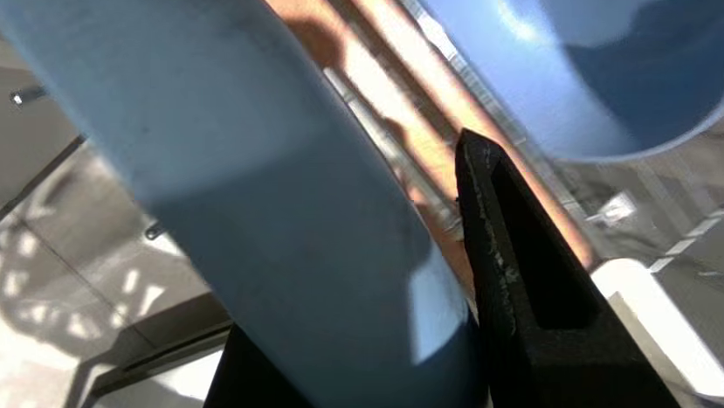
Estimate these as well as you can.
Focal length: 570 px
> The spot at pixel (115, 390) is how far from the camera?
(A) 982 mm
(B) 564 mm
B
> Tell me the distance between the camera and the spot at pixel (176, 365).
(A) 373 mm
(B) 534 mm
B
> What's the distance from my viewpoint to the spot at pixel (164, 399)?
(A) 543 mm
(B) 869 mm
A
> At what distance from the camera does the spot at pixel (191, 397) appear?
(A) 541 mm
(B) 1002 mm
A
